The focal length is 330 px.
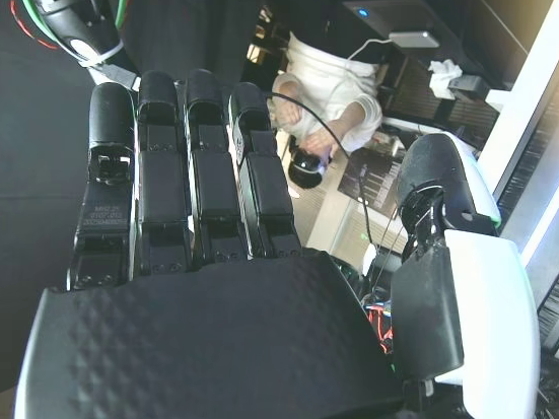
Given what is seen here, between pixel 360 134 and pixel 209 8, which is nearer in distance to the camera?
pixel 209 8

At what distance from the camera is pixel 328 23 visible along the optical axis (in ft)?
4.208

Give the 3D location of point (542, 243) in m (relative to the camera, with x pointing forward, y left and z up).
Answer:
(0.352, -0.304, -0.040)

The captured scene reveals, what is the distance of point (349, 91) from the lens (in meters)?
1.419

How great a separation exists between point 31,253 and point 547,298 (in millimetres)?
881

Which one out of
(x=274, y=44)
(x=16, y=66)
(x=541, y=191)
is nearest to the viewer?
(x=541, y=191)

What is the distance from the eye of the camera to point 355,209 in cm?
215.1

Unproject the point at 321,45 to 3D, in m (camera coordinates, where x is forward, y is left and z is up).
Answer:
(1.367, -0.176, 0.696)

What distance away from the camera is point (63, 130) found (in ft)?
2.009

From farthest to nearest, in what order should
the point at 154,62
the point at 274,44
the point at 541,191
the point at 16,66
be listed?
the point at 274,44
the point at 154,62
the point at 16,66
the point at 541,191

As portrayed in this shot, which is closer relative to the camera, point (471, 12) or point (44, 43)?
point (44, 43)

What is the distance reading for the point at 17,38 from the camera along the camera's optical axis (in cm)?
49.8

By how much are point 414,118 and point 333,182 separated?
69.3 cm

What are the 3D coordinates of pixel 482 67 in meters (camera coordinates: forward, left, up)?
(0.963, -0.626, 0.440)

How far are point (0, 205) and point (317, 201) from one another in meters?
1.950

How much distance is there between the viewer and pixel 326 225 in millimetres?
2354

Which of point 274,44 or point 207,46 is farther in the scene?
point 274,44

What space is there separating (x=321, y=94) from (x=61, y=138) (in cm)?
108.7

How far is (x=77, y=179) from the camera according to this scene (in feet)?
2.238

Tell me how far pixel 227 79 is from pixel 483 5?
72.6 centimetres

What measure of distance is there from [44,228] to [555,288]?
86.2 cm

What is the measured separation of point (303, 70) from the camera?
4.686 feet

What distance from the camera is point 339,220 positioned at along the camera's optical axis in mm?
2262
